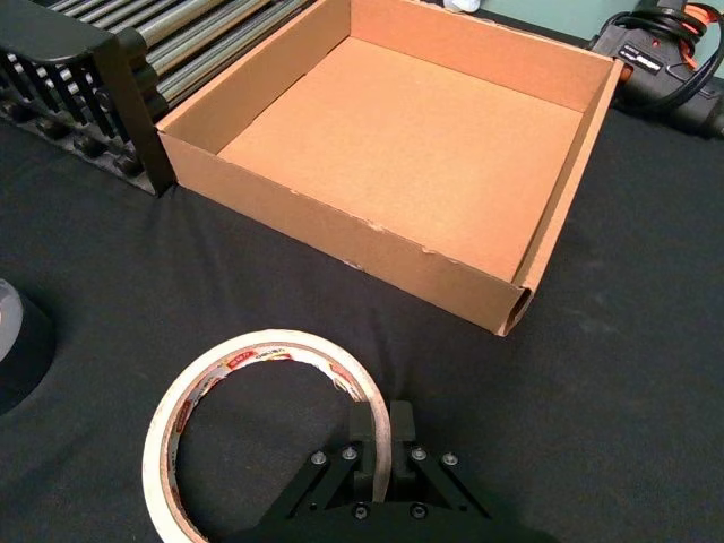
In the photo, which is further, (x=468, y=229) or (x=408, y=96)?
(x=408, y=96)

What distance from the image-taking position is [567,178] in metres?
0.218

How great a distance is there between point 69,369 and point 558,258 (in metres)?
0.239

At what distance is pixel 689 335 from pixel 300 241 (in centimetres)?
19.5

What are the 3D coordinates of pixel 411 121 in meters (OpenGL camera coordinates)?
(0.031, 0.103, -0.294)

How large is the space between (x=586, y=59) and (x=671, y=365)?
0.198m

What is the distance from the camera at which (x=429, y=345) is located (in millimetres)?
202

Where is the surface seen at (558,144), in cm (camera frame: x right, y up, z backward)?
(12.5, 8.6, -28.5)

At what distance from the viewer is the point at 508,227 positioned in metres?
0.243

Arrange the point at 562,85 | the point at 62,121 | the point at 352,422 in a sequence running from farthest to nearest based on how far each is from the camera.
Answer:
the point at 562,85
the point at 62,121
the point at 352,422

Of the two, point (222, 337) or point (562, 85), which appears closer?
point (222, 337)

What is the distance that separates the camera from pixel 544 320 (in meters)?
0.211

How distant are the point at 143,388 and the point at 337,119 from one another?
0.199 metres

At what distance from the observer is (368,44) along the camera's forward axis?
347mm

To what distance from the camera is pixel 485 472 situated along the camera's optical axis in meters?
0.172

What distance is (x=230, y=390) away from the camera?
0.189 m

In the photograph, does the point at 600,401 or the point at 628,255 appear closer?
the point at 600,401

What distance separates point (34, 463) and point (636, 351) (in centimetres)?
25.7

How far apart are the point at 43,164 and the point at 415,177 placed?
223mm

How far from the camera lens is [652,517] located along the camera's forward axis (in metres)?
0.165

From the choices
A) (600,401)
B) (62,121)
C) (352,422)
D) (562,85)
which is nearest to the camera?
(352,422)

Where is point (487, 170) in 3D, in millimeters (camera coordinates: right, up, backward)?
(74, 65, -269)

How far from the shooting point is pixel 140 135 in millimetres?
218
